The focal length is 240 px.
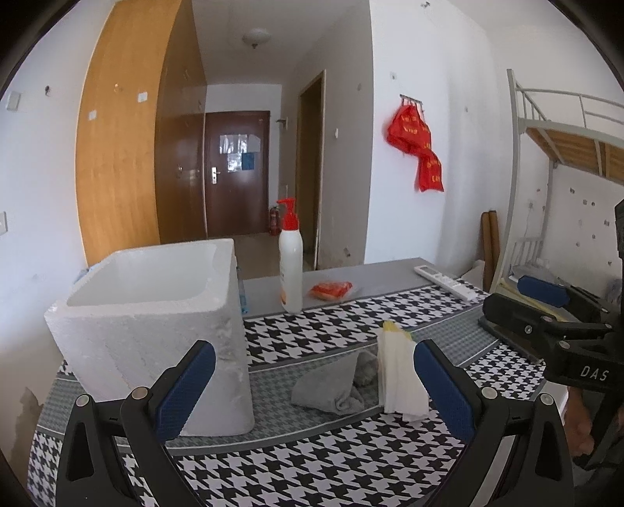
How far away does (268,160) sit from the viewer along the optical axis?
346.4 cm

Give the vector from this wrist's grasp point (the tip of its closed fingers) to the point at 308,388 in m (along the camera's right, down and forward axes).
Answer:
(-0.006, 0.096, 0.117)

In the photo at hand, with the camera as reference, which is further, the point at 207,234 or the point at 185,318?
the point at 207,234

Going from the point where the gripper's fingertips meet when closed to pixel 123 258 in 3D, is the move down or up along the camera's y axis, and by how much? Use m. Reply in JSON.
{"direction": "up", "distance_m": 0.051}

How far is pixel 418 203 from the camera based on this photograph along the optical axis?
153.7 cm

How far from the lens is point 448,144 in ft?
4.708

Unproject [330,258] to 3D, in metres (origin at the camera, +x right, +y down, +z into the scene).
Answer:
(0.143, -0.115, 2.111)

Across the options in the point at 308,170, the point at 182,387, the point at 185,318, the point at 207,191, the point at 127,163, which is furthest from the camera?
the point at 207,191

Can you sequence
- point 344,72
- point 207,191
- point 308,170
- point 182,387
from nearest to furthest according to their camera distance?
point 182,387, point 344,72, point 308,170, point 207,191

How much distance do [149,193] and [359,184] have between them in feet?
4.248

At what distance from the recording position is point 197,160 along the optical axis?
2.628 m

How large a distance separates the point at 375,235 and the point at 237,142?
2888mm

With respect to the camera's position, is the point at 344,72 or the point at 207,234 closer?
the point at 344,72

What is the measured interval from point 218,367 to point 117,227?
142.8 centimetres

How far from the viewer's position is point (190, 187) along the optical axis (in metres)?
2.168

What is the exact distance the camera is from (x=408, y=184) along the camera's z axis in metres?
1.453

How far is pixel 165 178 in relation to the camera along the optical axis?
4.136 ft

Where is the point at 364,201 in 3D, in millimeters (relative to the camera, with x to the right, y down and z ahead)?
(324, -443, 1460)

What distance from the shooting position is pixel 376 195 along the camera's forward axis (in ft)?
4.612

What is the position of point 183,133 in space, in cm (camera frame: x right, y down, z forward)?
(-116.4, -123.4, 164.9)

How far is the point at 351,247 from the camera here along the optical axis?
170.4 cm

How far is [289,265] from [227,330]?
24.4 cm

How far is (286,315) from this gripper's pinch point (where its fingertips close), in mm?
299

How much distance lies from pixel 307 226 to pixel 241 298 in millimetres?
2583

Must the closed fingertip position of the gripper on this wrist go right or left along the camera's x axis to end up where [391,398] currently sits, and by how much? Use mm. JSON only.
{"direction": "right", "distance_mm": 86}

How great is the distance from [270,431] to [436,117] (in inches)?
76.78

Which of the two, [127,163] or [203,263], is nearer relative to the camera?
[203,263]
